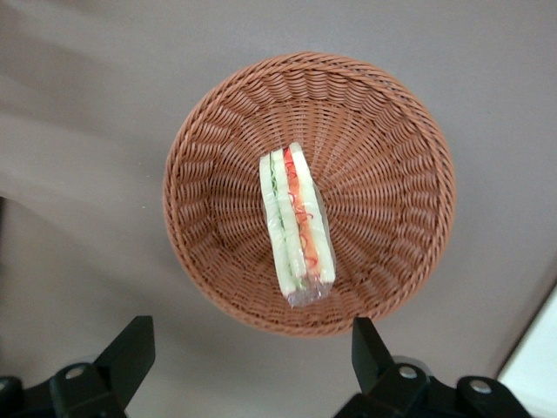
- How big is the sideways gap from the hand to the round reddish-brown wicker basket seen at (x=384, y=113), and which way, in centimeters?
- right: 11 centimeters
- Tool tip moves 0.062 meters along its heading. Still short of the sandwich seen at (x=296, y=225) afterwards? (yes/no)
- yes
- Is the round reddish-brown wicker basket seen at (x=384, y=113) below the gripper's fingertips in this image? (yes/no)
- no
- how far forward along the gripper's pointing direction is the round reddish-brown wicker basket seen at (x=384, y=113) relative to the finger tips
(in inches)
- approx. 7 inches
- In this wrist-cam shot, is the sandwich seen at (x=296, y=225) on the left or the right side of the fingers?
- right
